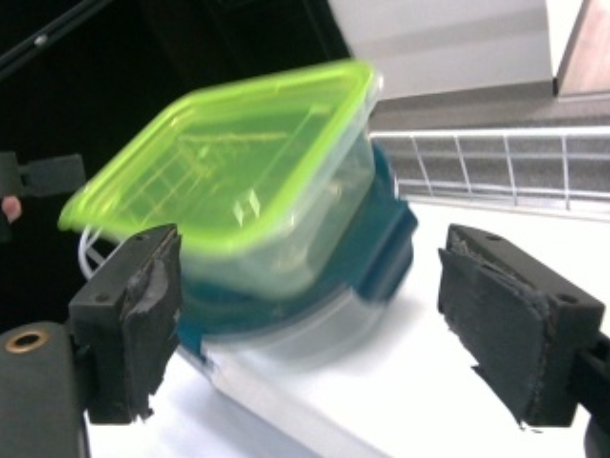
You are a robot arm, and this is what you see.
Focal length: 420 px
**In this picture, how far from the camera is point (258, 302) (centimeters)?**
17.8 cm

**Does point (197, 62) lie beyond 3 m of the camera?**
No

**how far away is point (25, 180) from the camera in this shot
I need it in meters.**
0.266 m

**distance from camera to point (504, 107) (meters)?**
1.586 m

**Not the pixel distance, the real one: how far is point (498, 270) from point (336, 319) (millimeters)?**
120 mm

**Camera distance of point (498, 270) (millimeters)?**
83 mm

